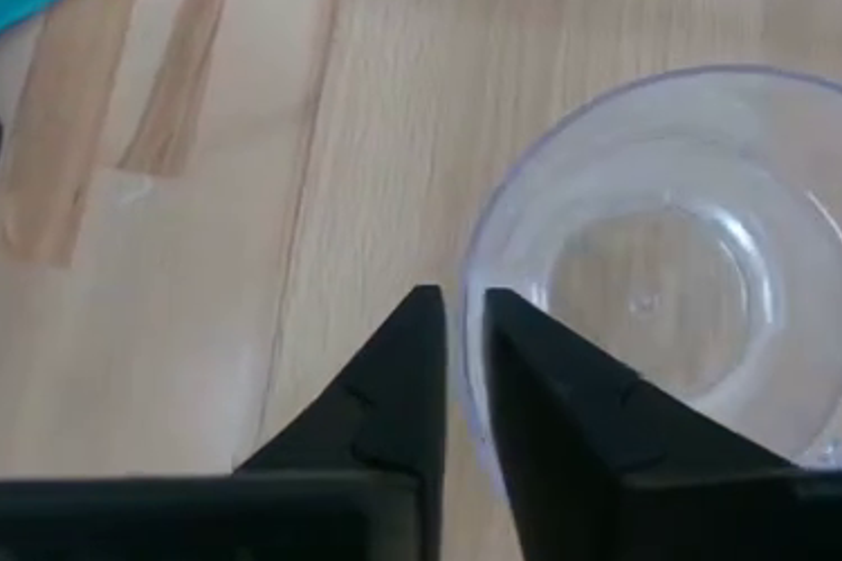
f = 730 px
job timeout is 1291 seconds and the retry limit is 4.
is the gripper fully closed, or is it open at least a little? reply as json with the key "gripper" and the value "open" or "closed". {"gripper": "open"}
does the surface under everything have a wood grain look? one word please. yes
How should the TCP move vertically in its camera image, up or down, to point straight at the spot at (436,39)? up
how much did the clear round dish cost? i can't tell what the dish cost from a photo.
How far does the TCP still need to travel forward to reach the level of the spot at (436,39)? In cm, please. Digits only. 10.6
How far should the hand move laterally to line up with the spot at (436,39)? In cm, please. Digits only. Use signs: + is left. 0.4
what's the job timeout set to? the job timeout is set to 1291 seconds.
